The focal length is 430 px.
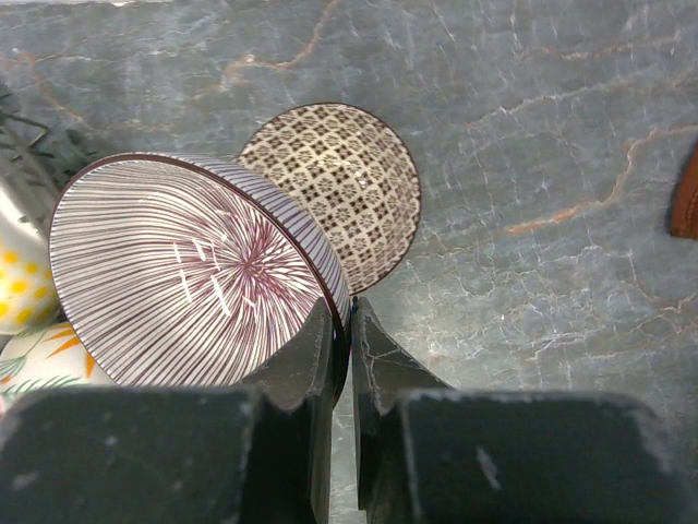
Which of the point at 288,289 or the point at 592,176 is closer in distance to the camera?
the point at 288,289

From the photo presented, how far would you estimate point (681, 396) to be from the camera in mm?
311

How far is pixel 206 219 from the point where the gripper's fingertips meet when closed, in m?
0.069

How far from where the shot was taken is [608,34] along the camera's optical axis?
291 millimetres

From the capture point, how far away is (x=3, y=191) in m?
0.242

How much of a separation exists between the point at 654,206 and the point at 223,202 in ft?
0.981

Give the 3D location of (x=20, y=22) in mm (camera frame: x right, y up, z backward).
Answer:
(-252, 185, -325)

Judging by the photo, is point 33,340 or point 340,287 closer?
point 340,287

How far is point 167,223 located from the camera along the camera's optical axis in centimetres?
17.0

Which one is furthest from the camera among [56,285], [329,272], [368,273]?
[368,273]

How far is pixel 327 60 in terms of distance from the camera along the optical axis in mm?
309

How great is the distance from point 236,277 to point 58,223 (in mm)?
67

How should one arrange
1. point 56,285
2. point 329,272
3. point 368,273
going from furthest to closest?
point 368,273 → point 56,285 → point 329,272

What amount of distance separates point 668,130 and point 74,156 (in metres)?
0.414

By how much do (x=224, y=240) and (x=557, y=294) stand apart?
248 mm

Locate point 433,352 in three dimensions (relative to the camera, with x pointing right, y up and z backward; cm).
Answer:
(6.5, -6.7, -32.4)

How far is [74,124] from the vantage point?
330 millimetres

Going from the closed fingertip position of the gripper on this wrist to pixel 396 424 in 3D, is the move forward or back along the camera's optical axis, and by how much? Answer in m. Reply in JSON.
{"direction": "back", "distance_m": 0.111}

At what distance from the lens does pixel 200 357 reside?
0.589 ft

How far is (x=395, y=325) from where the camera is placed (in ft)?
1.065

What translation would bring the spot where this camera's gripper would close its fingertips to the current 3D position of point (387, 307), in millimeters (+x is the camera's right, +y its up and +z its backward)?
(31, -16, -174)

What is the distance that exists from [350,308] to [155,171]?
3.28 inches

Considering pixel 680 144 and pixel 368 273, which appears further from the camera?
pixel 680 144

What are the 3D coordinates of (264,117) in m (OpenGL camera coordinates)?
(-0.063, 0.109, -0.317)

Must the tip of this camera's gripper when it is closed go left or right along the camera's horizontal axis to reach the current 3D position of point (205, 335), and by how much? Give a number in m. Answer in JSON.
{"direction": "left", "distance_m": 0.060}

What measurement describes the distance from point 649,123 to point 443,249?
16.6 cm

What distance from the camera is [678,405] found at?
0.312 metres
